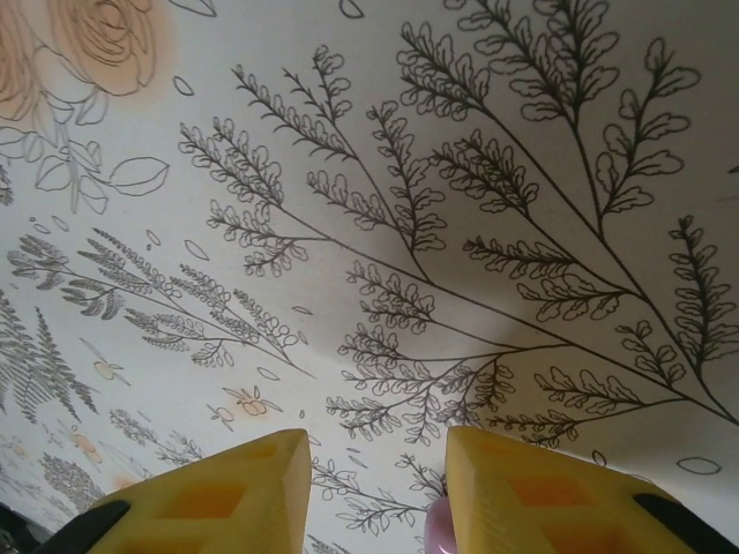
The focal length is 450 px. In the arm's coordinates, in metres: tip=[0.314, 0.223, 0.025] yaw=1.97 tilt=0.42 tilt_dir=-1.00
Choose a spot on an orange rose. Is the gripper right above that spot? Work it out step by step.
Orange rose: pixel (104, 37)
Spot straight below the gripper: (401, 404)
Gap right in the image ≈ -0.061 m
Gap up in the image ≈ 0.076 m
Image right, in the arm's axes = (cos(yaw), sin(yaw)) = (cos(1.97), sin(1.97)) = (-0.389, 0.921)
Image up, in the arm's axes = (-sin(yaw), cos(yaw)) = (-0.921, -0.389)
Move = gap right × image right + gap up × image up = -0.061 × (-0.389, 0.921) + 0.076 × (-0.921, -0.389) = (-0.046, -0.086) m
Target = tip + move = (0.314, 0.223) + (-0.046, -0.086) = (0.268, 0.137) m
Distance to move = √((-0.046)² + (-0.086)²) = 0.098 m
Lined up (within 0.02 m)? 0.098 ≥ 0.02, so no
